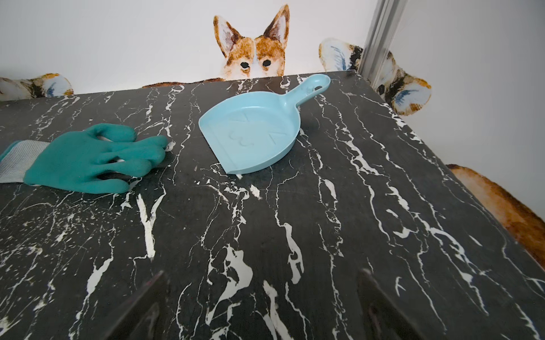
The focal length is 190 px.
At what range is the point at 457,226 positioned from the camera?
188 millimetres

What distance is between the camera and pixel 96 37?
1.172 ft

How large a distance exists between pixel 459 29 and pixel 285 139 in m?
0.276

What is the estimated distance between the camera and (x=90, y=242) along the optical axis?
192mm

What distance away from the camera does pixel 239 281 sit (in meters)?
0.165

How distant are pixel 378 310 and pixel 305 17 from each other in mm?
442

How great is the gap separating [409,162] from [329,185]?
0.367 feet

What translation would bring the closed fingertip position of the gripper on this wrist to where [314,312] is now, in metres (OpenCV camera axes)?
(0.038, 0.052, 0.054)

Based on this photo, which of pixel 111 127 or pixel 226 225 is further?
pixel 111 127

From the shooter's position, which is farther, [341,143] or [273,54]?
[273,54]

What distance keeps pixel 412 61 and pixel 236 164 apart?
0.352 m

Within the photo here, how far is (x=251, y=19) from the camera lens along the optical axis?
36.0 centimetres

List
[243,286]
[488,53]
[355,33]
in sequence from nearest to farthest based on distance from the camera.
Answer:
[243,286] → [488,53] → [355,33]

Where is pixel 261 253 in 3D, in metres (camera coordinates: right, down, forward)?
(-0.003, 0.071, 0.180)

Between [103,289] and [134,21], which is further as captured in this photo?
[134,21]

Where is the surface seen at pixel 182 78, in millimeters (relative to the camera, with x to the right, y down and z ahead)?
(-179, -191, 418)

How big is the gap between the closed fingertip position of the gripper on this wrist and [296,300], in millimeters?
80

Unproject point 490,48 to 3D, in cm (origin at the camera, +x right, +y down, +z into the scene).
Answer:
(27.3, -13.9, 23.0)

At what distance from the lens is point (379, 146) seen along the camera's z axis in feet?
0.858

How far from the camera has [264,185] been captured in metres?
0.229

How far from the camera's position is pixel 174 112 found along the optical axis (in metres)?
0.333

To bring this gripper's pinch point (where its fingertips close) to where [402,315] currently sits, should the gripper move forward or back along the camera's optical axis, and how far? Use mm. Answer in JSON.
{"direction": "back", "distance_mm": 38}

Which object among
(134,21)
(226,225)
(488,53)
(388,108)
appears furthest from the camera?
(134,21)

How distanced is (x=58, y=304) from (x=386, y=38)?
576 millimetres

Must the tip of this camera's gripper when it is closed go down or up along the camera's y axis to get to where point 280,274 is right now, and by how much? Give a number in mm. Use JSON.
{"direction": "down", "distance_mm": 33}

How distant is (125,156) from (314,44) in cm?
39.5

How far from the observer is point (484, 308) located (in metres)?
0.147
